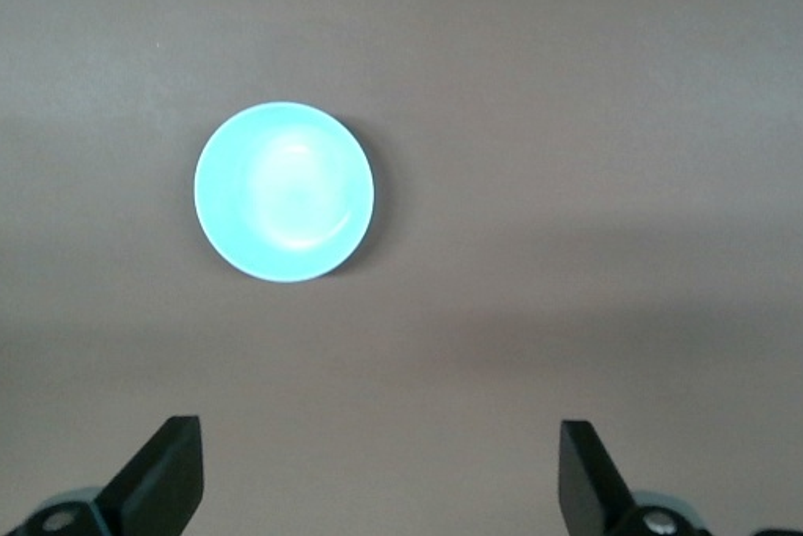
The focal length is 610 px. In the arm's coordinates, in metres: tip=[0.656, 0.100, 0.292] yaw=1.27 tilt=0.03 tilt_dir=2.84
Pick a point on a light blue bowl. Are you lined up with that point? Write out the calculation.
Light blue bowl: pixel (285, 183)
Spot straight below the gripper: (408, 261)
Offset right in the picture ≈ -0.089 m
Offset up in the picture ≈ 0.060 m
Picture right, in the arm's axes = (cos(yaw), sin(yaw)) = (cos(1.27), sin(1.27)) = (0.296, 0.955)
Picture up, in the arm's axes = (-sin(yaw), cos(yaw)) = (-0.955, 0.296)
Move = offset right * picture right + offset up * picture up = -0.089 * (0.296, 0.955) + 0.060 * (-0.955, 0.296) = (-0.084, -0.067) m
New position = tip + move = (0.656, 0.100) + (-0.084, -0.067) = (0.572, 0.033) m
Length of the move = sqrt((-0.084)^2 + (-0.067)^2) = 0.107 m
Lined up (within 0.02 m)? 0.107 >= 0.02, so no
